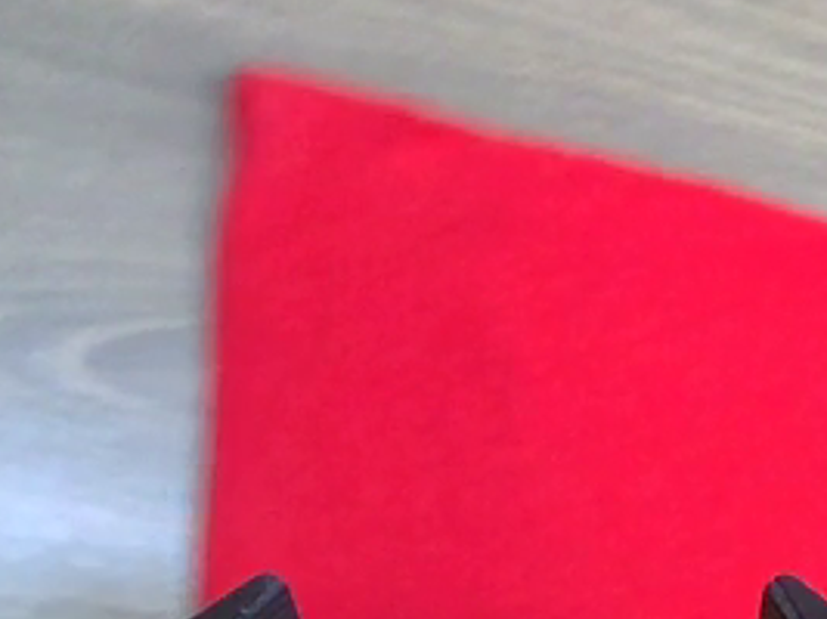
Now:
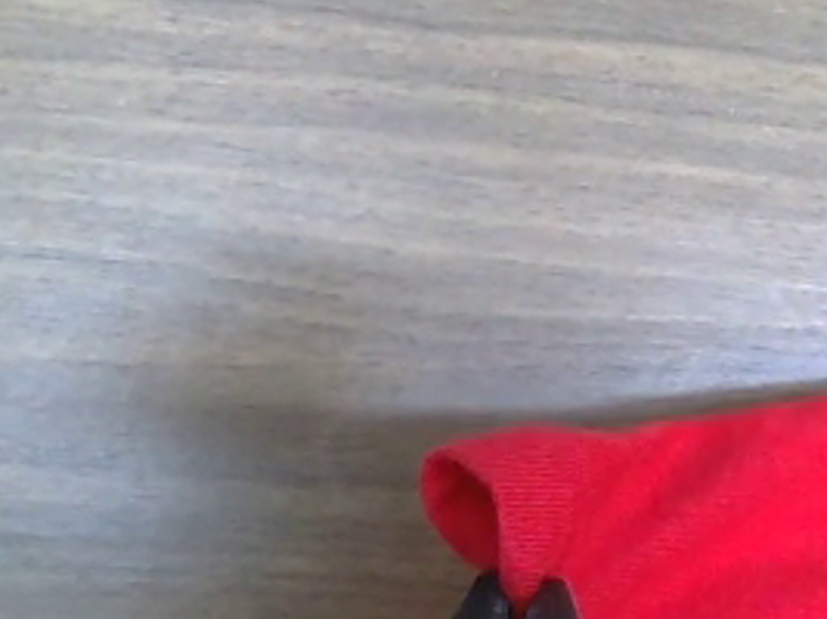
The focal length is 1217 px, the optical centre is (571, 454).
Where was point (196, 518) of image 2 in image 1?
[149, 118]
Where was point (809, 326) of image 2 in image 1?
[625, 69]
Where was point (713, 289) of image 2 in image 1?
[554, 30]
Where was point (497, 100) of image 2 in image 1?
out of view
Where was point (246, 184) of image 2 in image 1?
out of view
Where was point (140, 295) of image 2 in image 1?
out of view
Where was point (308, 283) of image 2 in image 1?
out of view
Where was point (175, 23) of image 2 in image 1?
out of view
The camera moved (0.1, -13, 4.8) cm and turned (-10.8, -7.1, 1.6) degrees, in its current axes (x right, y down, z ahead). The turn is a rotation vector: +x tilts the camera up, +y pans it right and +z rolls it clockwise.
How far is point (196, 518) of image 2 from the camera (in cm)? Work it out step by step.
Same point in image 1: (149, 118)
Lens distortion: small
Corrected for the turn = (149, 118) rotated by (10.8, 7.1, -1.6) degrees = (276, -118)
Disparity in y = -118 - 518 = -636 px
Pixels from centre = -118 - 454 = -572 px
Depth = (focal length · move down - pixels from centre · move ahead) / disparity = (1217 · (-13) - (-572) · 4.8) / (-636) = (-15821 - (-2745.6)) / (-636) = -13075.4 / (-636) = 20.6 cm
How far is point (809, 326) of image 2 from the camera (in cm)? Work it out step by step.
Same point in image 1: (625, 69)
Lens distortion: small
Corrected for the turn = (625, 69) rotated by (10.8, 7.1, -1.6) degrees = (774, -214)
Disparity in y = -214 - 326 = -540 px
Pixels from centre = -214 - 454 = -668 px
Depth = (focal length · move down - pixels from centre · move ahead) / disparity = (1217 · (-13) - (-668) · 4.8) / (-540) = (-15821 - (-3206.4)) / (-540) = -12614.6 / (-540) = 23.4 cm
